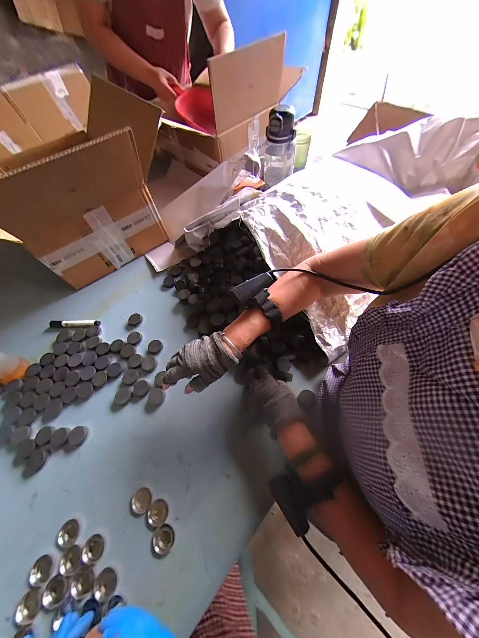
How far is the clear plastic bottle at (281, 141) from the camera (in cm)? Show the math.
Edges: (281, 104), (274, 185)
Actual span ≈ 24.8 cm
Span in pixels = √((281 - 274)² + (185 - 104)²) = 81 px
Focal length ≈ 210 px
Depth = focal length × actual span / span in pixels = 210 × 24.8 / 81 = 64.3 cm
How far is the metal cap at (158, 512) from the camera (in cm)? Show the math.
Edges: (163, 499), (151, 528)
Actual span ≈ 5.3 cm
Span in pixels = √((163 - 151)² + (528 - 499)²) = 31 px
Depth = focal length × actual span / span in pixels = 210 × 5.3 / 31 = 35.9 cm
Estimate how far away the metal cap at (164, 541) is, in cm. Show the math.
Edges: (169, 524), (156, 557)
Actual span ≈ 5.6 cm
Span in pixels = √((169 - 156)² + (557 - 524)²) = 35 px
Depth = focal length × actual span / span in pixels = 210 × 5.6 / 35 = 33.6 cm
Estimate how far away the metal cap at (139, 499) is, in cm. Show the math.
Edges: (147, 487), (134, 515)
Actual span ≈ 5.2 cm
Span in pixels = √((147 - 134)² + (515 - 487)²) = 31 px
Depth = focal length × actual span / span in pixels = 210 × 5.2 / 31 = 35.2 cm
